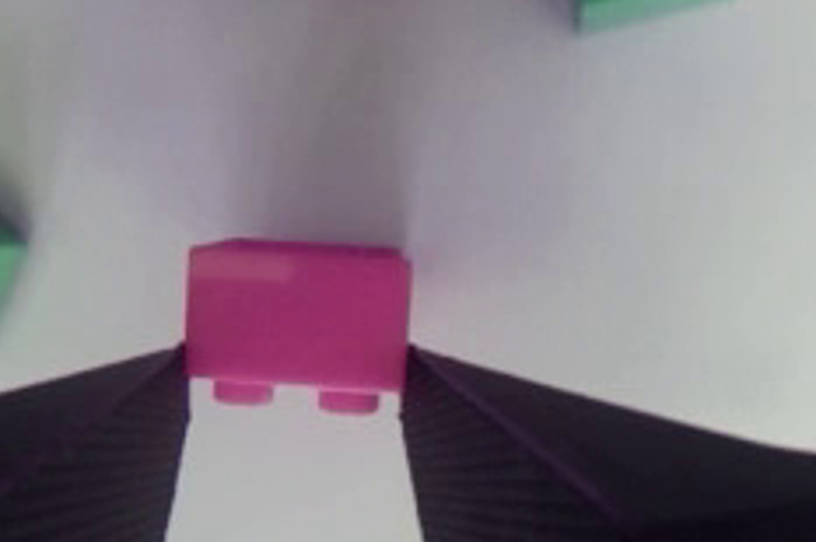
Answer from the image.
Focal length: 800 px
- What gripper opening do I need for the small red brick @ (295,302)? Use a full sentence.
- Edge to edge, the small red brick @ (295,302) spans 2.0 cm.
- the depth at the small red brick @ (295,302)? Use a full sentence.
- The camera is separated from the small red brick @ (295,302) by 10.7 cm.
